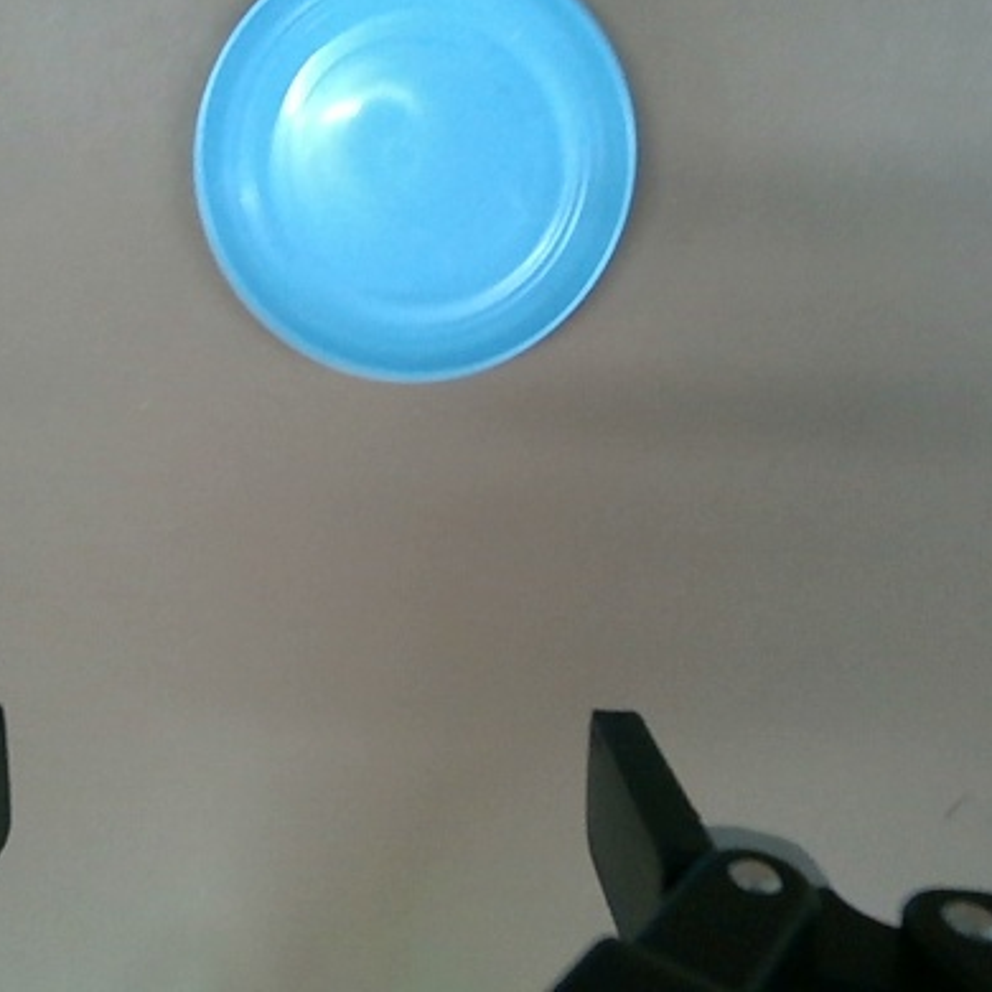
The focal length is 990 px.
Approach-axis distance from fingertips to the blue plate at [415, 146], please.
Approximately 0.313 meters

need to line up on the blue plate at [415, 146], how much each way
Right by 0.036 meters and up by 0.151 meters

